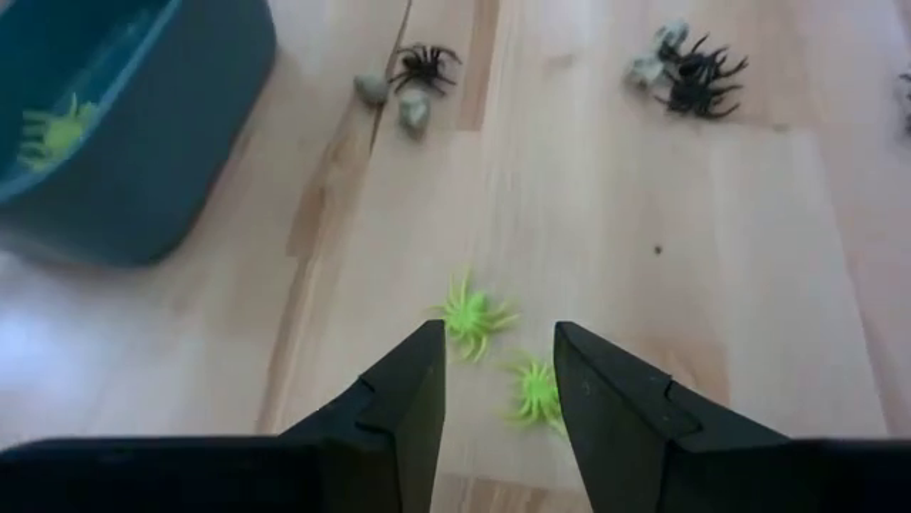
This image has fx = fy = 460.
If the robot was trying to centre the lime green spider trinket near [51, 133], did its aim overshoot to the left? no
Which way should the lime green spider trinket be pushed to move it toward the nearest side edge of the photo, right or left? left
